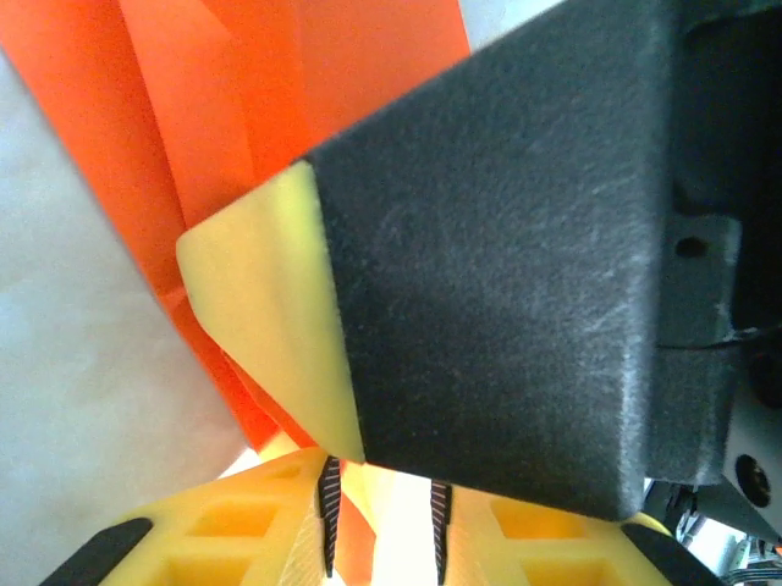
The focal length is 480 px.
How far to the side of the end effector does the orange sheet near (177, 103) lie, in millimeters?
About 36 millimeters to the left.

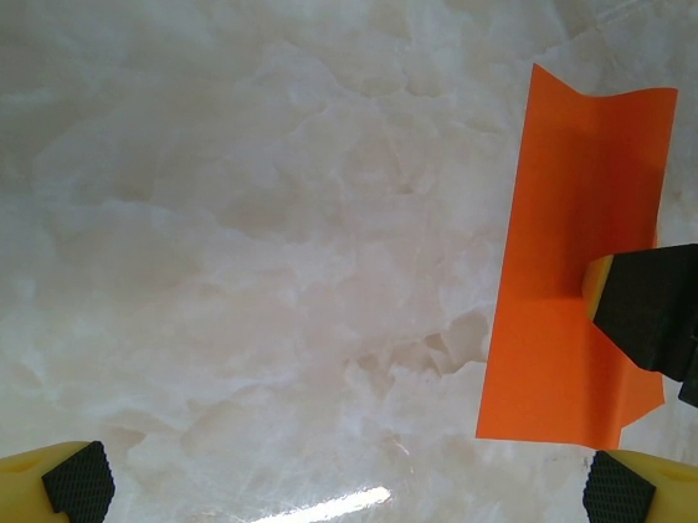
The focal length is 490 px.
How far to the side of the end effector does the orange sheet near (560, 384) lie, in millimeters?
About 119 millimeters to the right.

